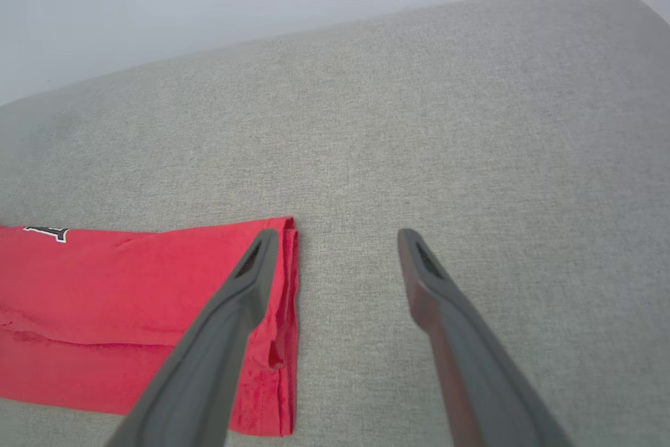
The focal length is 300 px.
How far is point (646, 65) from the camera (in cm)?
25.1
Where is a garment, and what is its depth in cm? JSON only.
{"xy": [124, 285], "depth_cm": 23.9}
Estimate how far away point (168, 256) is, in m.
0.24
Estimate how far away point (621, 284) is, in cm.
18.3
